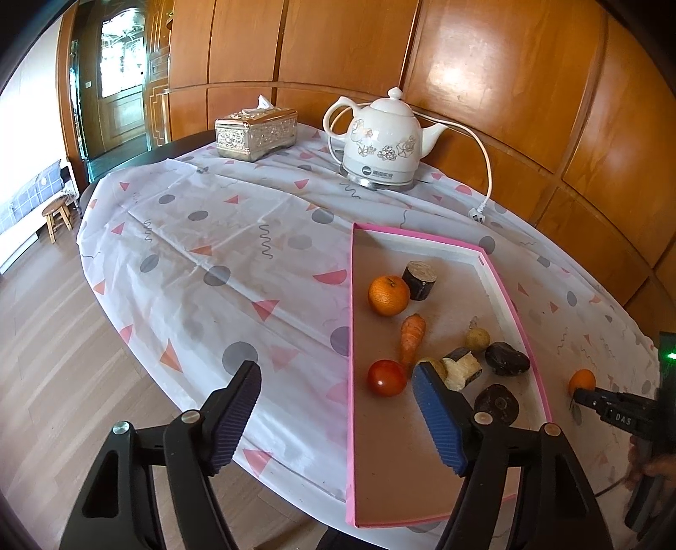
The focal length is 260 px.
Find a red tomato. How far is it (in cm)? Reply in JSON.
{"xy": [387, 377], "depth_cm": 18.3}
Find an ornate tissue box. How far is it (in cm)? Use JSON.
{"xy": [256, 133], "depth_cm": 44.8}
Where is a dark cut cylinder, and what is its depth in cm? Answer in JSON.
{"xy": [419, 274], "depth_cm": 25.8}
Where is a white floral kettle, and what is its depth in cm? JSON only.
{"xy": [382, 141], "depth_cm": 38.9}
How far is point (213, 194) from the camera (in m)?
0.379
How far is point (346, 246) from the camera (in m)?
0.322
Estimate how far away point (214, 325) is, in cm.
21.8
